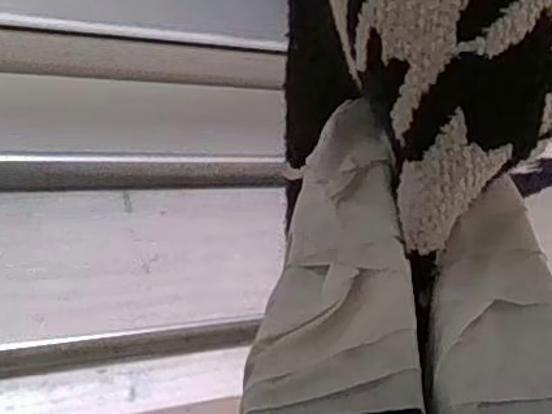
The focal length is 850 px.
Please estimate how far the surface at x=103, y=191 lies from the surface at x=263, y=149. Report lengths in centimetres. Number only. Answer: 4.4
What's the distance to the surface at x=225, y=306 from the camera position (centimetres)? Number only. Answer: 21.9
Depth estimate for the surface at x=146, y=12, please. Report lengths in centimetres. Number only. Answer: 19.3
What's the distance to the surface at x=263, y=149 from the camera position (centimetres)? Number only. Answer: 21.7
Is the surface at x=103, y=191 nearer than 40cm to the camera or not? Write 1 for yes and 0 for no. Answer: 1
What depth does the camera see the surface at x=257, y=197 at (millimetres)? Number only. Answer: 219
